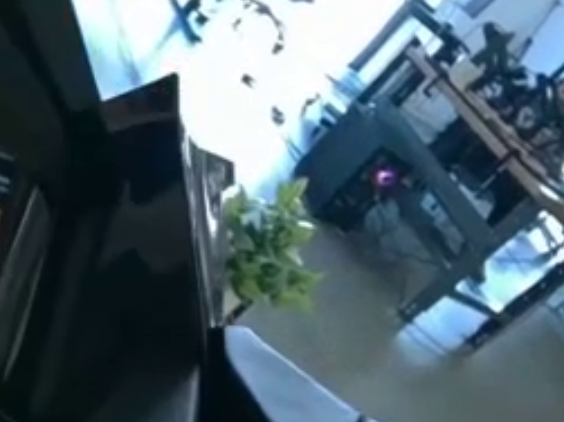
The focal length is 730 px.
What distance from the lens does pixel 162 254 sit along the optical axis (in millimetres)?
117

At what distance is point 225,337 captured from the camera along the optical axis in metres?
0.10

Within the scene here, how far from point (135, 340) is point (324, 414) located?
1.76 inches

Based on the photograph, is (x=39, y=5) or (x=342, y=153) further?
(x=342, y=153)

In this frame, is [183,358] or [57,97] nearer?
[183,358]

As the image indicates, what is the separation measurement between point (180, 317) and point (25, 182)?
0.143 ft

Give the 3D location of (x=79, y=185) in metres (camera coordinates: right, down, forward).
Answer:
(-0.037, -0.005, 0.128)

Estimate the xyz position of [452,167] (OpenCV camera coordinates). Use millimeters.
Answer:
(832, -215, 3904)

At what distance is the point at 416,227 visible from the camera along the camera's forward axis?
422.1cm

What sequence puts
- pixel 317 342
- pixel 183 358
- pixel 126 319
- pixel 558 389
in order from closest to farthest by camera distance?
pixel 183 358
pixel 126 319
pixel 317 342
pixel 558 389

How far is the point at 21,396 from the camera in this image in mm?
119

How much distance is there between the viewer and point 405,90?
4.19m

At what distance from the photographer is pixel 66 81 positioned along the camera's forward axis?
0.12 meters

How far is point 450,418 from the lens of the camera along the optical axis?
315.4 cm

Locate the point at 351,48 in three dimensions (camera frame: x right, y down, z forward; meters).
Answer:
(0.421, -1.048, 4.932)

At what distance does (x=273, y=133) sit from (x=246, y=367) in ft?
13.97

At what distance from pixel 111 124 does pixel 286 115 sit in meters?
4.45

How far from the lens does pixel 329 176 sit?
4.00m

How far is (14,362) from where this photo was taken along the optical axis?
0.12m

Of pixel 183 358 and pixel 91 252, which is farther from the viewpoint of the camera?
pixel 91 252

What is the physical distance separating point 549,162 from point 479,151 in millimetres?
330

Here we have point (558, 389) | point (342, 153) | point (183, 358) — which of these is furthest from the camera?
point (558, 389)

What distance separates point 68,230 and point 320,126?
4324mm
